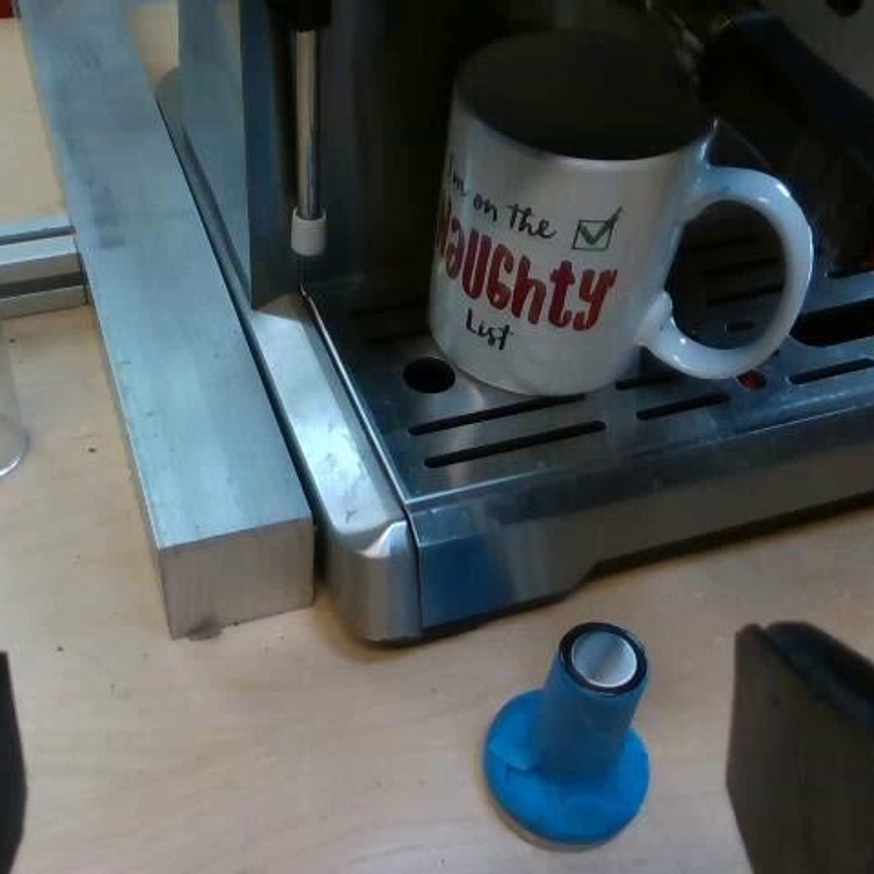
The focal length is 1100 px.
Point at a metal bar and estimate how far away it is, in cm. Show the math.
Pixel: (152, 326)
Opposite edges: (98, 320), (226, 288)
Span in pixels = sqrt((226 - 98)**2 + (320 - 288)**2) = 132 px
Actual span ~ 5.0 cm
Distance = focal length * actual span / span in pixels = 1100 * 5.0 / 132 = 41.7 cm
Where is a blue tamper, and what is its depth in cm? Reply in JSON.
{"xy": [574, 738], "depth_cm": 31.1}
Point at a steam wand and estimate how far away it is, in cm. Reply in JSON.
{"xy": [303, 137], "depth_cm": 36.7}
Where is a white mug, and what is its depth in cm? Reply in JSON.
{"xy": [581, 246], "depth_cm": 33.5}
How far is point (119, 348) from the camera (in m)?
0.405
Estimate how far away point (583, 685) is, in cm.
29.5
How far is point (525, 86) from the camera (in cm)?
35.3
